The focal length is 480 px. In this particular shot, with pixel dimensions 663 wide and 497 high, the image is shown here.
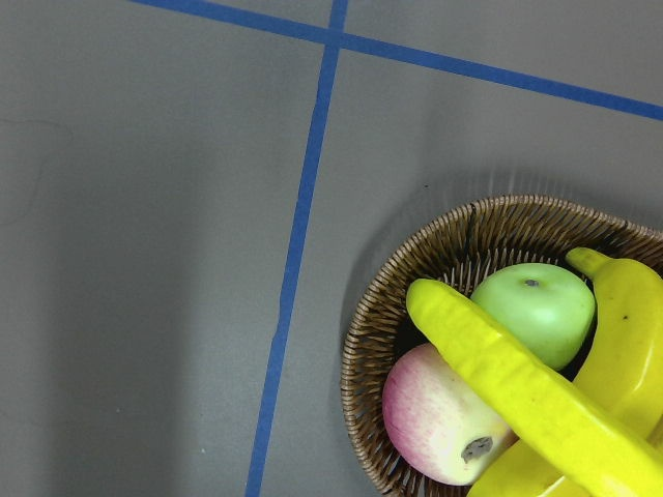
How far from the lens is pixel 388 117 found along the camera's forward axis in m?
0.322

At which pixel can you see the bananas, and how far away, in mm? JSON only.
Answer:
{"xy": [518, 378], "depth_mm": 231}

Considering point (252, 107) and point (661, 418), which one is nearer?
point (661, 418)

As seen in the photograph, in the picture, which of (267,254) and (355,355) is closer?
(355,355)

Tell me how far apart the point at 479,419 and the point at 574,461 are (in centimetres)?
6.3

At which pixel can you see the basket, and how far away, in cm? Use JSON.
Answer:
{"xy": [368, 331], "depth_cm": 30.3}

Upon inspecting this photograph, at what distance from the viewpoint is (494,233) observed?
1.036 feet

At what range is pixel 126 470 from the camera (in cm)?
32.6

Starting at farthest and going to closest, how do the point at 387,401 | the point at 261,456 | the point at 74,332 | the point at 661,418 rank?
the point at 261,456 → the point at 74,332 → the point at 387,401 → the point at 661,418

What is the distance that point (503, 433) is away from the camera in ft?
0.888

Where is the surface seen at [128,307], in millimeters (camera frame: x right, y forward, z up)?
(-134, 316, -40)

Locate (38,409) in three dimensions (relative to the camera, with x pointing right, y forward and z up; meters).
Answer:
(-0.194, 0.316, -0.108)

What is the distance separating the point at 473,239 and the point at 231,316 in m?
0.170

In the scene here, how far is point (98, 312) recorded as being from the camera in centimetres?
31.4

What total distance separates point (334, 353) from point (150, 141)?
187 mm

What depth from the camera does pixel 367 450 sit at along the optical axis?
30.2 centimetres

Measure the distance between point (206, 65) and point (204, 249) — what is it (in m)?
0.118

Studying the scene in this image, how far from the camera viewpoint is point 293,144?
31.7 centimetres

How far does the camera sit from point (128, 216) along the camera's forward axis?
0.310 metres
